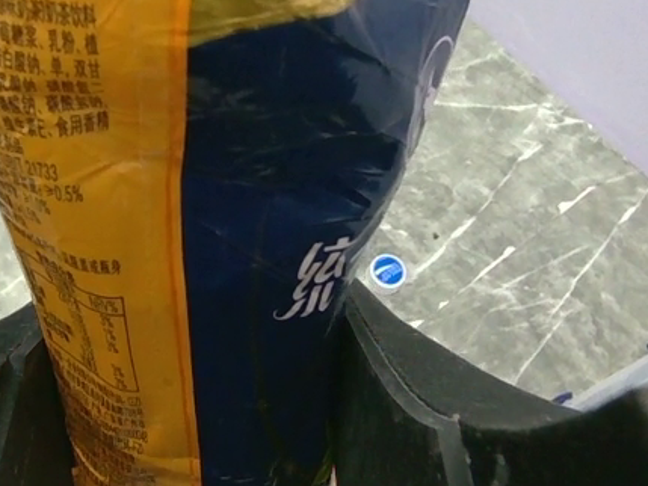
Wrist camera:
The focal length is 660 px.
depth reading for the blue cap seen at x=388, y=272: 550 mm
range to the orange bottle seen at x=88, y=136: 64 mm
depth reading for the surface at x=29, y=83: 60 mm
estimated 3D distance, the surface at x=324, y=139 to the blue cap seen at x=388, y=272: 482 mm
closest to lens, the surface at x=299, y=144 or the surface at x=514, y=181: the surface at x=299, y=144
the surface at x=151, y=172 depth: 67 mm
shallower of the surface at x=408, y=381 and the surface at x=559, y=282: the surface at x=408, y=381
